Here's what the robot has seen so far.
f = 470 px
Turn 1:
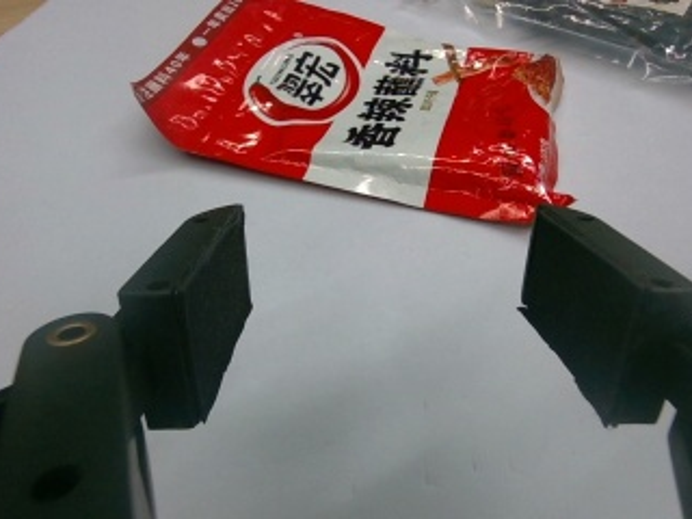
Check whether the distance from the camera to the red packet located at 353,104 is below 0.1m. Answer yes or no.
No

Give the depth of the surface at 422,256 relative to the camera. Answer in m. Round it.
0.20

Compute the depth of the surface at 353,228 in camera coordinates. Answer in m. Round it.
0.21

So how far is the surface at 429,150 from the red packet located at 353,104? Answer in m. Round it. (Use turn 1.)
0.06

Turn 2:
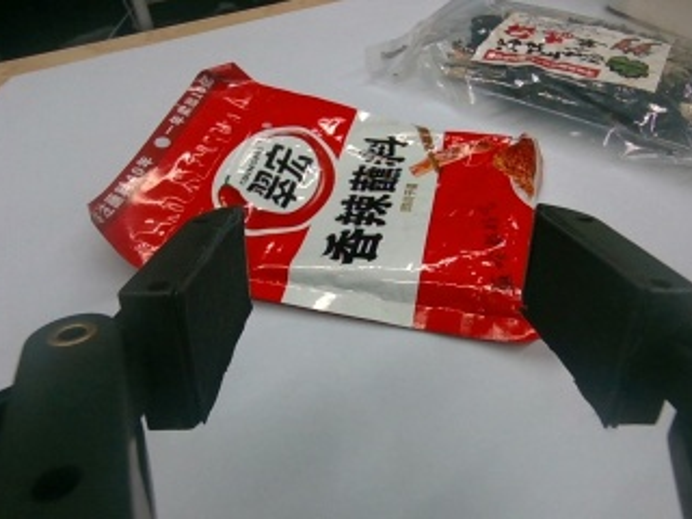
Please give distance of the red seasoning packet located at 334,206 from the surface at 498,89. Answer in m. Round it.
0.15

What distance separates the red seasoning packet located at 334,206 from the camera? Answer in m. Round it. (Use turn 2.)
0.25

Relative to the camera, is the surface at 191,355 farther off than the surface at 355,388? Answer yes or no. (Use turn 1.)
No

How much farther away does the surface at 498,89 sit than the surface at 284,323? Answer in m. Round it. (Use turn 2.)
0.10

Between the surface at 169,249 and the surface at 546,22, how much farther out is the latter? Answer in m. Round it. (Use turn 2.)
0.28

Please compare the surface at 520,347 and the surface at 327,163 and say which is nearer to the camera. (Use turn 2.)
surface at 520,347

